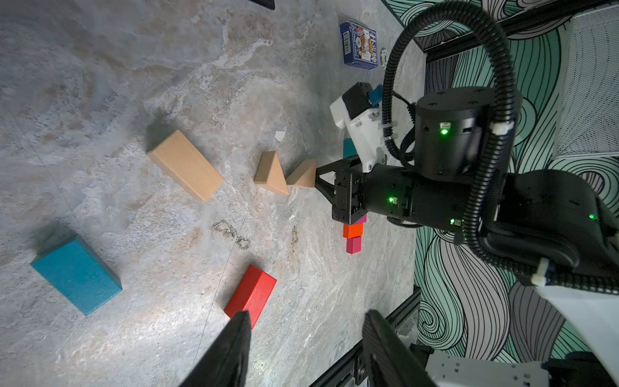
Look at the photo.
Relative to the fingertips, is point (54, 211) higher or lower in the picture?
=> higher
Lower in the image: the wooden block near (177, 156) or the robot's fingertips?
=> the robot's fingertips
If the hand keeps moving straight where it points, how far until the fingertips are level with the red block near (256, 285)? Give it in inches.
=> approximately 4.9 in
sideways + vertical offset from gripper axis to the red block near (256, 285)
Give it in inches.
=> left 2.3 in; down 4.5 in
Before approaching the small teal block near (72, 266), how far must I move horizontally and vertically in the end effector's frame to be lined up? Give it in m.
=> left 0.167 m; down 0.023 m
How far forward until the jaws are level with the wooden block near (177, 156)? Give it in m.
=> approximately 0.124 m
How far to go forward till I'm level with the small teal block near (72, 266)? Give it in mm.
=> approximately 55 mm
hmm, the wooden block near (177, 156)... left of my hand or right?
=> left
